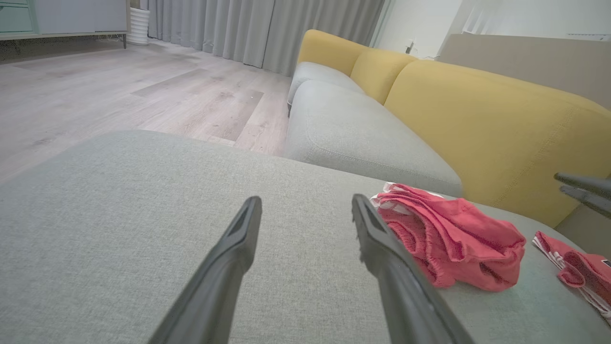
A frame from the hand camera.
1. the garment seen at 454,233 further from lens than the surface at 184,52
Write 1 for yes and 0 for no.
0
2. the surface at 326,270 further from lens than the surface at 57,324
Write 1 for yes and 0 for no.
1
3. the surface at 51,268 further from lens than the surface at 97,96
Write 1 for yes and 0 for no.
0
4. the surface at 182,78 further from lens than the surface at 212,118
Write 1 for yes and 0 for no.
1
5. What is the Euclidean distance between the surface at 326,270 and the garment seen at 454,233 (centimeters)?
14.5 cm
